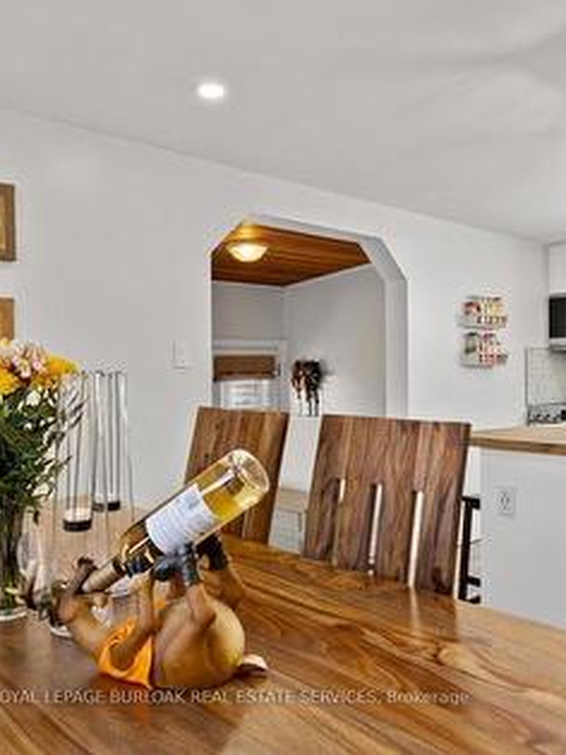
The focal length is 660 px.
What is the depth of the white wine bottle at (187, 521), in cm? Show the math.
Opposite edges: (82, 592), (262, 464)
Real size ≈ 25.8 cm
Size in the image = sqrt((262 - 82)^2 + (592 - 464)^2) = 221 px
Depth = focal length * real size / size in the image = 660 * 25.8 / 221 = 77.0 cm
